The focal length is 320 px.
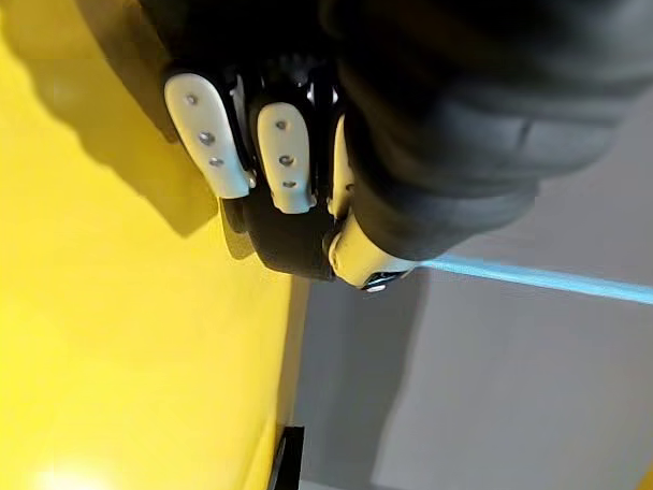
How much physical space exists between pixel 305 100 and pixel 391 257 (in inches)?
1.95

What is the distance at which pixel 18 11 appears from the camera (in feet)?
0.216

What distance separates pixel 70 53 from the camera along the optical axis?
0.078 meters

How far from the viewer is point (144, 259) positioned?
0.370 ft

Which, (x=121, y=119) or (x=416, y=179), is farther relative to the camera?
(x=121, y=119)

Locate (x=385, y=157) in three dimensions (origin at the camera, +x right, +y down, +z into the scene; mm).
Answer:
(12, -18, 66)

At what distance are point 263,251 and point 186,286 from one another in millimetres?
38

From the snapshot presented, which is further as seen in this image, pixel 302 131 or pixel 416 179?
pixel 302 131

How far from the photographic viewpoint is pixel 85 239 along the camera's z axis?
3.48 inches

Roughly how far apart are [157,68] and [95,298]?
0.070 m

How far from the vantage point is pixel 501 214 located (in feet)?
0.234

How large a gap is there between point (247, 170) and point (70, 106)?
0.050m

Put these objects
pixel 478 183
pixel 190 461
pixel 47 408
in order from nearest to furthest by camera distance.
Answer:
pixel 478 183, pixel 47 408, pixel 190 461

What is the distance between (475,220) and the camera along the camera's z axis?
7.1cm

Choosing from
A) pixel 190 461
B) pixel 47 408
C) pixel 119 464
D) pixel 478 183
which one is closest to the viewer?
pixel 478 183

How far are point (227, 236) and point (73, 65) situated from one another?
0.335 ft

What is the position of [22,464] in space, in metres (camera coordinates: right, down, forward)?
(-0.074, 0.053, 0.078)

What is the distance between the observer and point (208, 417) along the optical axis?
0.624 ft

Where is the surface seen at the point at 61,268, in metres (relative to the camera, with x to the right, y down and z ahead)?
(-0.066, 0.006, 0.083)

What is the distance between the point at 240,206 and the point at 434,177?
0.105m

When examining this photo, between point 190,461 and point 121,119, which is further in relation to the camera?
point 190,461

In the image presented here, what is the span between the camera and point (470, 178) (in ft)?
0.196

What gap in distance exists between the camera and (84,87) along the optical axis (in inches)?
3.25
